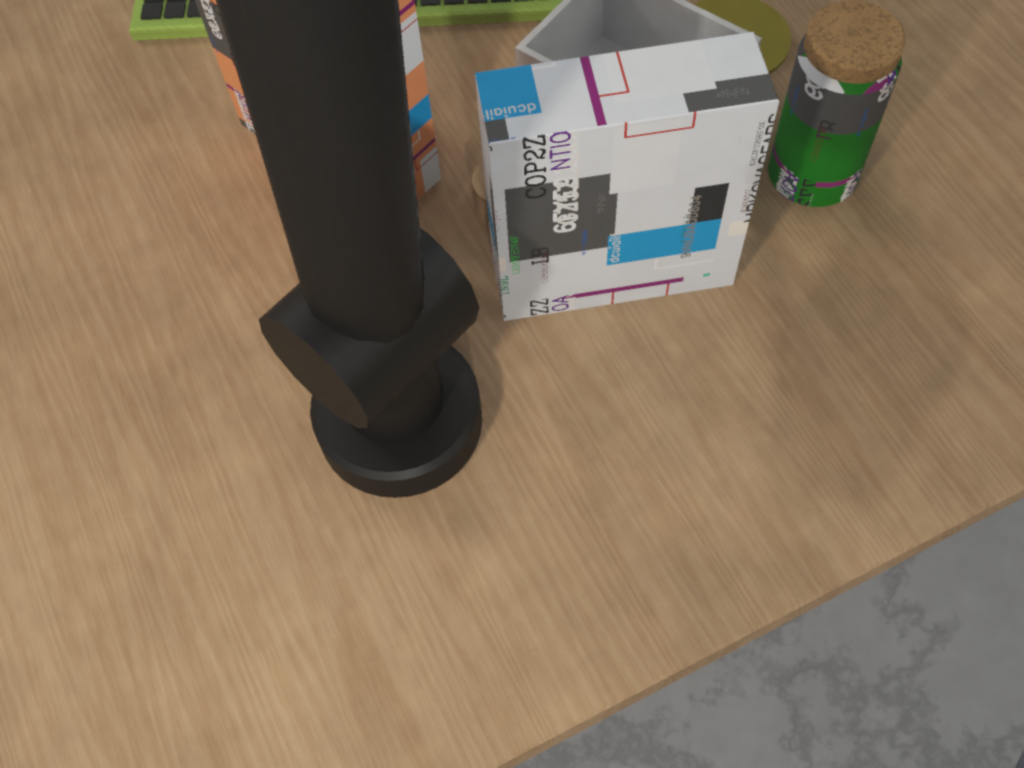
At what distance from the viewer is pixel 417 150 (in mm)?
760

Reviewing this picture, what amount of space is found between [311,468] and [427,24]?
0.396 meters

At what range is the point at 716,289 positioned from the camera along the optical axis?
753 mm

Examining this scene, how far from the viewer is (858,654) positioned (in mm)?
1339

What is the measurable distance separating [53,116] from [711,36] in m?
0.513

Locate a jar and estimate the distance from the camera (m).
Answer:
(835, 102), 0.685 m

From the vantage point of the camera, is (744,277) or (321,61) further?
(744,277)

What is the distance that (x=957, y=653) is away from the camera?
4.379ft

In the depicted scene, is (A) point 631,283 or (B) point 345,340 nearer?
(B) point 345,340

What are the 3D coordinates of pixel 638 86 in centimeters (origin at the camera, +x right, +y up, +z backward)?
(7.0, 16.5, -60.2)

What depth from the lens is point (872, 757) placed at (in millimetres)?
1281

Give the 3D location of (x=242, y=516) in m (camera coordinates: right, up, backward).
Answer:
(-0.171, -0.084, -0.686)

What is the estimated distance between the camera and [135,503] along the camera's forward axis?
69.3 cm

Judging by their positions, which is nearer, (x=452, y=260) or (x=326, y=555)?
(x=452, y=260)

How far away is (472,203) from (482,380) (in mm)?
149

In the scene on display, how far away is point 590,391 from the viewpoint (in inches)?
28.29

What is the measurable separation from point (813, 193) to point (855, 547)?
0.256 metres

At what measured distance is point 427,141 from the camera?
30.06 inches
